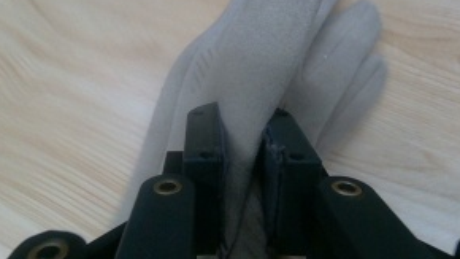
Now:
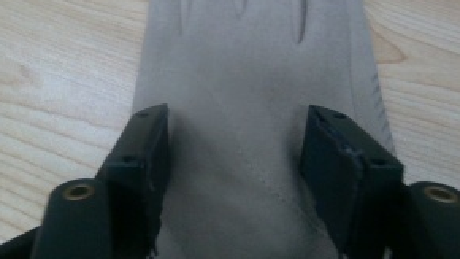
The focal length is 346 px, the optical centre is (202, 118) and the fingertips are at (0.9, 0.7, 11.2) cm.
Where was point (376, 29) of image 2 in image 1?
out of view
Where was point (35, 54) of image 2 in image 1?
[433, 140]
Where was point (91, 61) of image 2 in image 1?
out of view
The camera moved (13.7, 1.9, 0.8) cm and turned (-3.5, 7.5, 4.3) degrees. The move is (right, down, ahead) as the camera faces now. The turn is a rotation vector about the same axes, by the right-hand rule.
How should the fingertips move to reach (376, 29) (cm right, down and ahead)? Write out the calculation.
Same point in image 1: out of view, so can't triangulate
Depth by eye ~ 13.8 cm
Right of the camera = (x - centre x) * depth / focal length = (376 - 202) * 13.8 / 346 = 6.9 cm
Down from the camera = (y - centre y) * depth / focal length = (29 - 118) * 13.8 / 346 = -3.5 cm
From the fingertips = (right, down, depth) - fingertips = (6.9, -3.5, 13.8) - (0.9, 0.7, 11.2) = (6.0, -4.2, 2.6) cm
Is that point where the fingertips would close? no
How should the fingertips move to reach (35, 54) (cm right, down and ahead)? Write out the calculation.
Same point in image 1: (433, 140)
Lens distortion: small
Without the rotation = (433, 140) rotated by (3.5, -7.5, -4.3) degrees = (373, 104)
Shift in x = 373 - 35 = 338 px
Pixels from centre = 373 - 202 = 171 px
Depth = (focal length * move right - pixels from centre * move ahead) / shift = (346 * 13.7 - 171 * 0.8) / 338 = (4740.2 - 136.8) / 338 = 4603.4 / 338 = 13.6 cm
Right of the camera = (x - centre x) * depth / focal length = (35 - 202) * 13.6 / 346 = -6.6 cm
Down from the camera = (y - centre y) * depth / focal length = (54 - 118) * 13.6 / 346 = -2.5 cm
From the fingertips = (right, down, depth) - fingertips = (-6.6, -2.5, 13.6) - (0.9, 0.7, 11.2) = (-7.5, -3.2, 2.4) cm
Is that point where the fingertips would close? no
